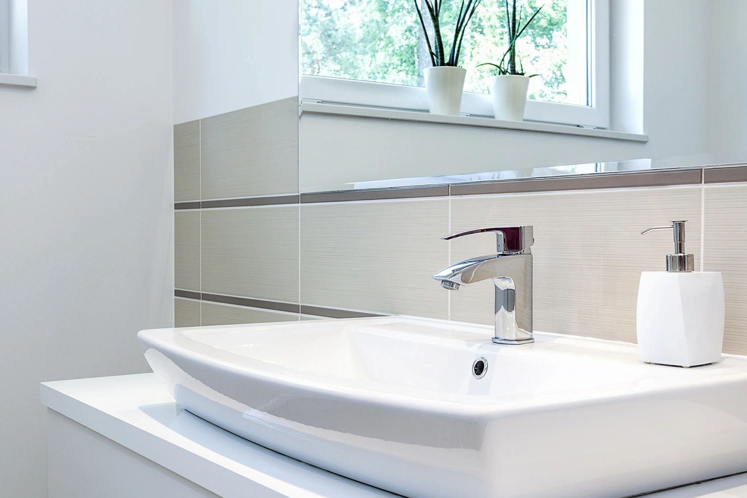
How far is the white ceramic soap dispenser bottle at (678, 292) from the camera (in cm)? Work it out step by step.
Endpoints: (680, 220), (680, 366)
Actual size ≈ 13.7 cm
Size in pixels = 366 - 220 = 146 px
Focal length ≈ 840 px
Distance = focal length × actual size / size in pixels = 840 × 13.7 / 146 = 78.8 cm
